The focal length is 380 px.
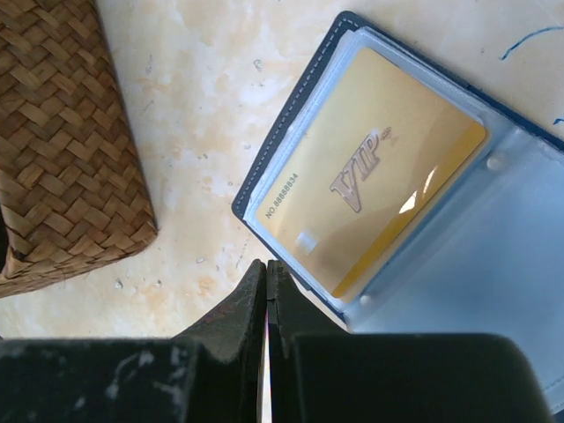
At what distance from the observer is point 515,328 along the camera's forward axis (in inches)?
4.73

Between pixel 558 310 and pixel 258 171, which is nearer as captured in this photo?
pixel 558 310

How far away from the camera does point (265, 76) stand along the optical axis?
17.7cm

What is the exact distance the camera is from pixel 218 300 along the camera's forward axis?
21.0 cm

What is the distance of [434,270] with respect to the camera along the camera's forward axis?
13.5cm

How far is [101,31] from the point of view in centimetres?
23.9

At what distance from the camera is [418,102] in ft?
0.431

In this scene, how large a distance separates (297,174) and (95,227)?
0.364 ft

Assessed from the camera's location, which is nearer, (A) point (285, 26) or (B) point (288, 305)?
(B) point (288, 305)

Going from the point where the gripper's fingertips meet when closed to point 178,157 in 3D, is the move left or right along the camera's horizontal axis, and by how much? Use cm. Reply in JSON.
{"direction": "left", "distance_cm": 5.3}

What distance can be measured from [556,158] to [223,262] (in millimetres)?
152

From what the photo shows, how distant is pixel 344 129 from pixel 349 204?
0.029 metres

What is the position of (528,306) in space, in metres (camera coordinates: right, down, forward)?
(0.077, 0.029, 0.118)

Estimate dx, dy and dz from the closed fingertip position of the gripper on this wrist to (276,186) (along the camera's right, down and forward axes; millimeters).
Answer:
(2, -32, 19)

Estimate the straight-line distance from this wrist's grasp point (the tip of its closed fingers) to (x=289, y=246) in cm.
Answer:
2.2

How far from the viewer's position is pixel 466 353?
0.107ft

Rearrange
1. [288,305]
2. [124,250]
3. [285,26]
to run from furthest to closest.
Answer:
[124,250] → [285,26] → [288,305]

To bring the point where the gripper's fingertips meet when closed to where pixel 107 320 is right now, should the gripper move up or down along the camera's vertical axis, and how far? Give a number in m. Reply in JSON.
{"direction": "down", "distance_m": 0.058}

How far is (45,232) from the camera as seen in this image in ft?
0.573

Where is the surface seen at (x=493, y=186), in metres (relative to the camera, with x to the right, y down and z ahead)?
(0.068, -0.008, 0.123)

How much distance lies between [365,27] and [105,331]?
10.31 inches

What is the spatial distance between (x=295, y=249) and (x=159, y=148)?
110mm

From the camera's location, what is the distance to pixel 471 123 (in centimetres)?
12.4

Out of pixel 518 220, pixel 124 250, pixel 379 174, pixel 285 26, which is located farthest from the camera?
pixel 124 250

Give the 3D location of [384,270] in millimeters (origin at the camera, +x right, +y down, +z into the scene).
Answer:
(39, 23, 147)

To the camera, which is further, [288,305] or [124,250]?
[124,250]

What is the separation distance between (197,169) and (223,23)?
7.5cm
